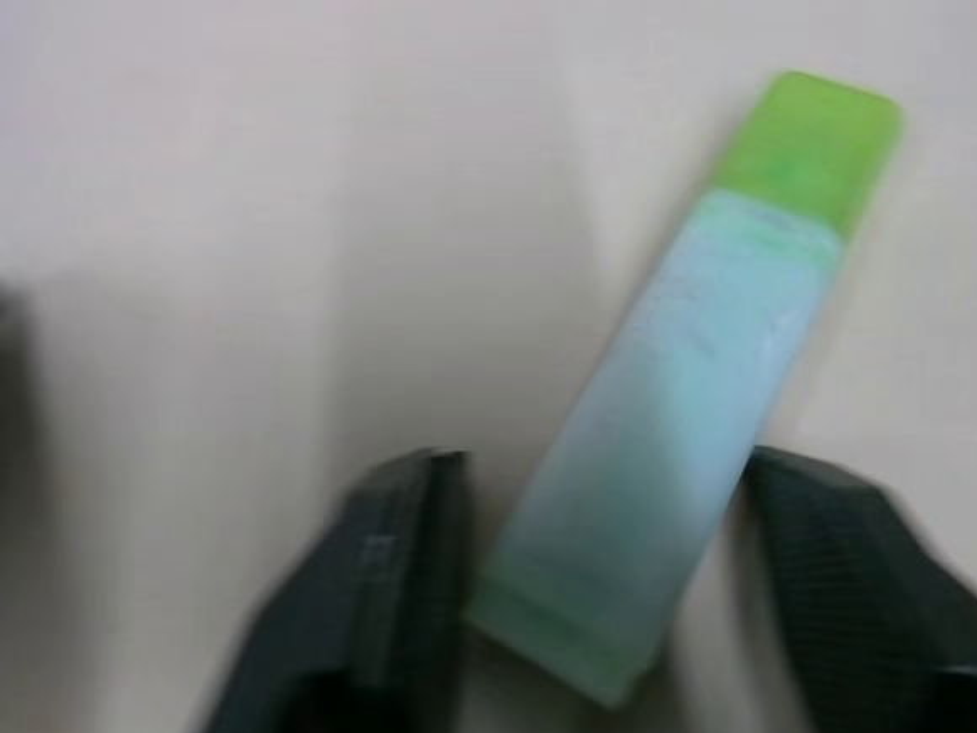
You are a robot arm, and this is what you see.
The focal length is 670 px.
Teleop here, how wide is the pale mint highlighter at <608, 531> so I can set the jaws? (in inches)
About 1 in.
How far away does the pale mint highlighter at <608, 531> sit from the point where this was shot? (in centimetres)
About 8 cm.
